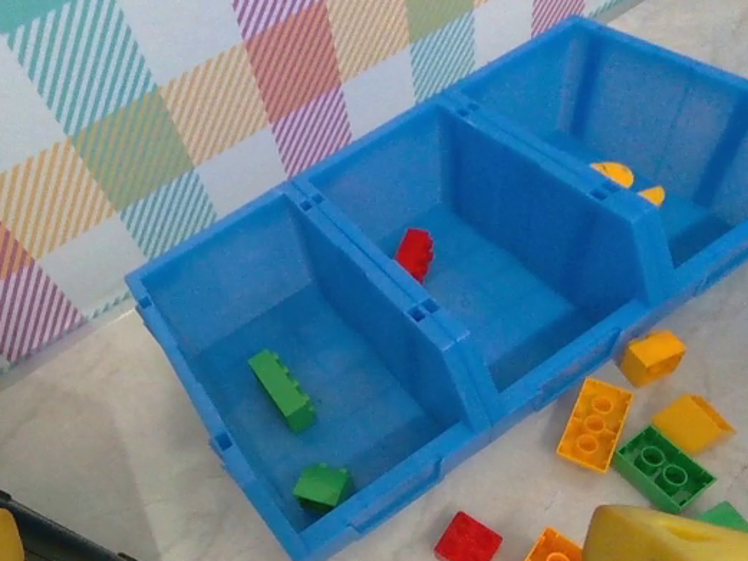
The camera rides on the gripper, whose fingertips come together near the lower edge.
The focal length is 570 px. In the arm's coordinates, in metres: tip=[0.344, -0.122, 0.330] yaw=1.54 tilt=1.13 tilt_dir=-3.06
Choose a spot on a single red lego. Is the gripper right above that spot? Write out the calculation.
Single red lego: at (415, 250)
Where the gripper would land: below the picture
Error right in the picture ≈ 0.045 m
Error up in the picture ≈ 0.322 m
Picture right, in the arm's axes = (cos(yaw), sin(yaw)) = (cos(1.54), sin(1.54)) = (0.031, 1.000)
Picture up, in the arm's axes = (-sin(yaw), cos(yaw)) = (-1.000, 0.031)
Move = error right * picture right + error up * picture up = 0.045 * (0.031, 1.000) + 0.322 * (-1.000, 0.031) = (-0.321, 0.055) m
New position = tip + move = (0.344, -0.122) + (-0.321, 0.055) = (0.023, -0.067) m
Length of the move = sqrt((-0.321)^2 + 0.055^2) = 0.326 m
Lined up (within 0.02 m)? 0.326 >= 0.02, so no
